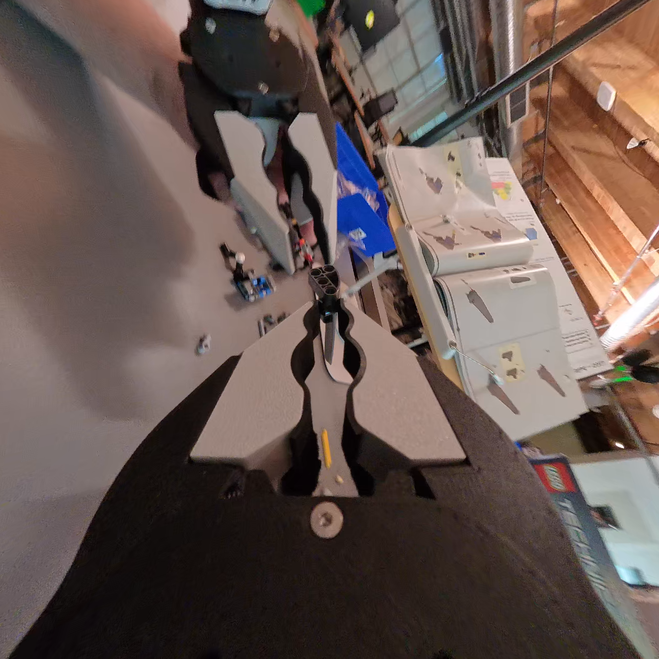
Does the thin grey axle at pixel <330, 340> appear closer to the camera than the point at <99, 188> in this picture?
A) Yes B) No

A) Yes

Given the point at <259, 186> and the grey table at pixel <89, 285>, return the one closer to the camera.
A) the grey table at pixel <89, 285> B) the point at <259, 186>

B) the point at <259, 186>

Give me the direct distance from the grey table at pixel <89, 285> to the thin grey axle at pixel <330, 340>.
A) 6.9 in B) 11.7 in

A) 6.9 in

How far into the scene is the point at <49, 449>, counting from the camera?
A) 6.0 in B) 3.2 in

A) 6.0 in

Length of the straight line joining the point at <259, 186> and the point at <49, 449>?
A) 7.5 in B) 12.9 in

A) 7.5 in

